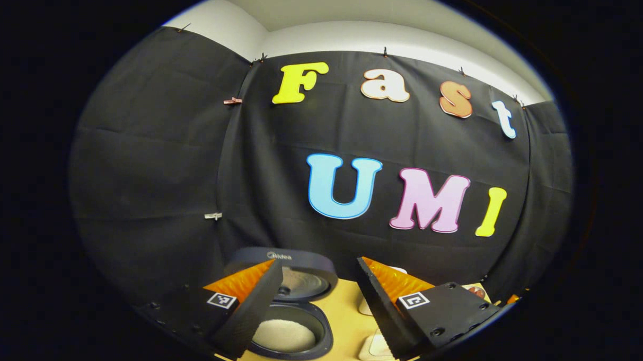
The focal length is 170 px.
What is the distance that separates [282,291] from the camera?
11.64 inches

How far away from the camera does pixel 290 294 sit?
306 mm

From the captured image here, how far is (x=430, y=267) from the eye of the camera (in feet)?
1.95

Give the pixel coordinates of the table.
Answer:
(342, 317)

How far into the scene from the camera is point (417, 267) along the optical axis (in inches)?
24.16

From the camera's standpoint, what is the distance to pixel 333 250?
0.73 meters

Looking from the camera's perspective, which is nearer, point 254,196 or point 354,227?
point 354,227

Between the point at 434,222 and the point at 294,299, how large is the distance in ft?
2.14

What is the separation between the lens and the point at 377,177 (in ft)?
2.27

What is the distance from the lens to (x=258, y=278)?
9.7cm

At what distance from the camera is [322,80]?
76.8 cm

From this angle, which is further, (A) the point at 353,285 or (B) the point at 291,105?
(B) the point at 291,105

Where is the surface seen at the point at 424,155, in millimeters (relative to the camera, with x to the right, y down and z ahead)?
(445, -124, 625)

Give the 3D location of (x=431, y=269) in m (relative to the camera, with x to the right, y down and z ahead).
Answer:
(0.544, 0.491, 0.591)

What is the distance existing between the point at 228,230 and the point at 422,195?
1.01m

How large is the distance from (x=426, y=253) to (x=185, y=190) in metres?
1.20

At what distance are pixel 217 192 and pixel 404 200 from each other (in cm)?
95.7
